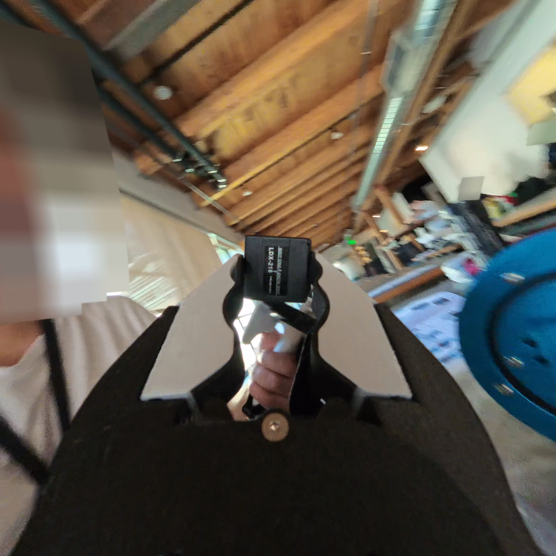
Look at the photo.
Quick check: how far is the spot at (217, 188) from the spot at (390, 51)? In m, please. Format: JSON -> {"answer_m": 2.89}
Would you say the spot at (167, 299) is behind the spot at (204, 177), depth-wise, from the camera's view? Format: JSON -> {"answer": false}
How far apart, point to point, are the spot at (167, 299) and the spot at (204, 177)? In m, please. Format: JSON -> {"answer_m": 2.13}
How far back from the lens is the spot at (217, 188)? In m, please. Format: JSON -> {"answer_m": 3.84}
